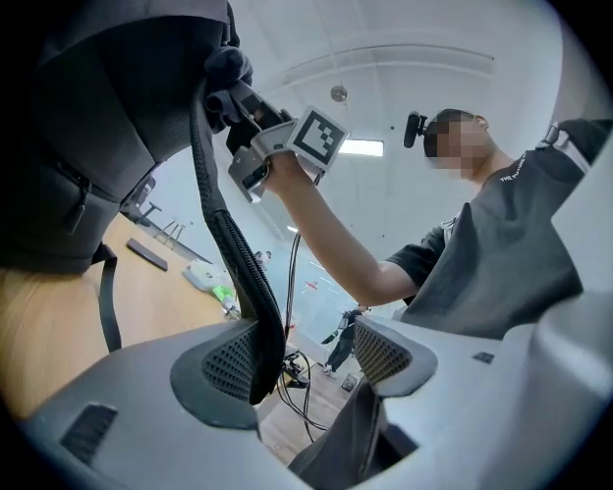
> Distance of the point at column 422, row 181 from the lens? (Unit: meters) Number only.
2.300
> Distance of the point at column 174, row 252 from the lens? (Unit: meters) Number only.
0.616
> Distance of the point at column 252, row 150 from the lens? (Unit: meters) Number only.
0.171
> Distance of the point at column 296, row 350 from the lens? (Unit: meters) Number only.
0.435
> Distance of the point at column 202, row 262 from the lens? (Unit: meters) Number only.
0.574
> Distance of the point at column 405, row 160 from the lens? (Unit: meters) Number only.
2.196
